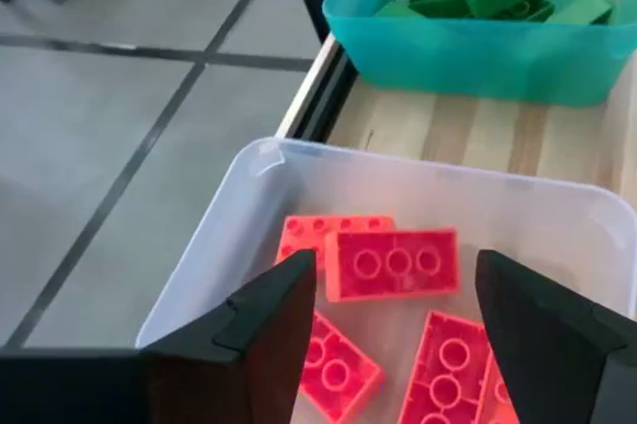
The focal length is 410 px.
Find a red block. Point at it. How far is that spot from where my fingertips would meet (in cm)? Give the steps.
Where the fingertips would meet: at (404, 271), depth ≈ 11.0 cm
Red block: at (446, 385), depth ≈ 18.2 cm
Forward = object depth - fingertip depth = 18.2 - 11.0 = 7.2 cm
Right of the fingertips ≈ 2.5 cm
Down from the fingertips ≈ 6.4 cm
Straight-line distance = sqrt(forward^2 + right^2 + down^2) = sqrt(7.2^2 + 2.5^2 + 6.4^2) = 10.0 cm
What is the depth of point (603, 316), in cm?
7.1
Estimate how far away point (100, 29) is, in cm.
221.5
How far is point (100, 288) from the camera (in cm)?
137.8
